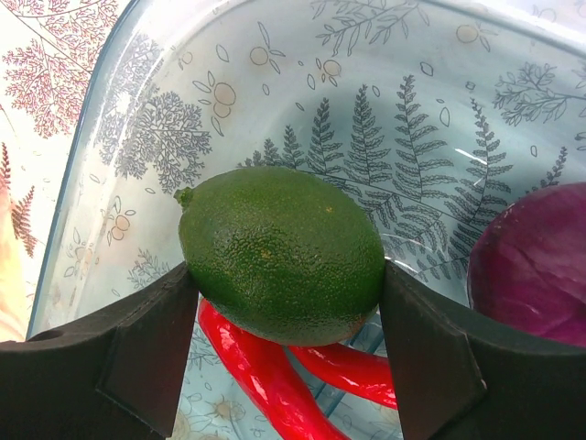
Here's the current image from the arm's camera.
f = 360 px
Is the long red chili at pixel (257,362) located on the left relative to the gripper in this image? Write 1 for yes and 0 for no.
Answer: 1
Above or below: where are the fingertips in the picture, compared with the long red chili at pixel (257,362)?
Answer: Above.
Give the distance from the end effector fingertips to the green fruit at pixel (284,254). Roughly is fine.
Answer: 4 centimetres.
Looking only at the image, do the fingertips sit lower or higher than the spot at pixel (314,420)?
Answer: Higher.
